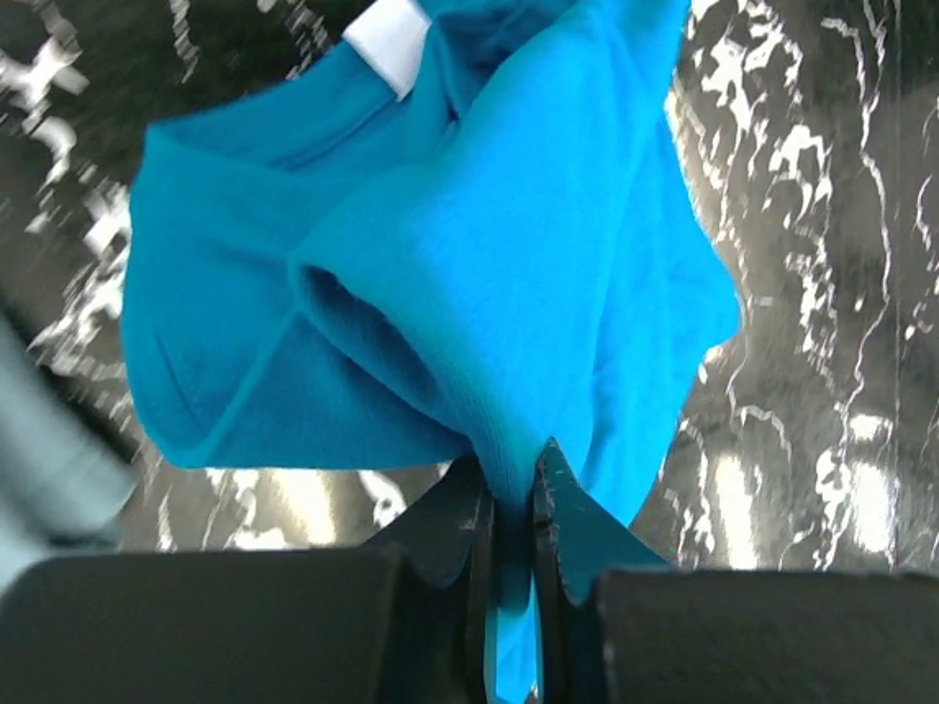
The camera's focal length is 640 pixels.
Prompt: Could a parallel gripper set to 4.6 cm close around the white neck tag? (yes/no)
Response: Yes

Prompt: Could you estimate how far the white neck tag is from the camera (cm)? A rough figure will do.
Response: Approximately 21 cm

